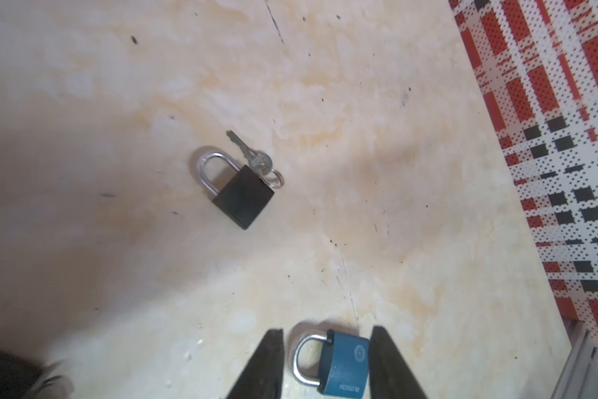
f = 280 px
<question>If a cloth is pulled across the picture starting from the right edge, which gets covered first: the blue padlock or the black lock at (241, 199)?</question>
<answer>The blue padlock</answer>
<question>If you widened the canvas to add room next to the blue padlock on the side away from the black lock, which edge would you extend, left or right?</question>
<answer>Right</answer>
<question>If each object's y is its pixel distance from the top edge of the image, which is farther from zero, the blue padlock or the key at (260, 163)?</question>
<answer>The blue padlock</answer>
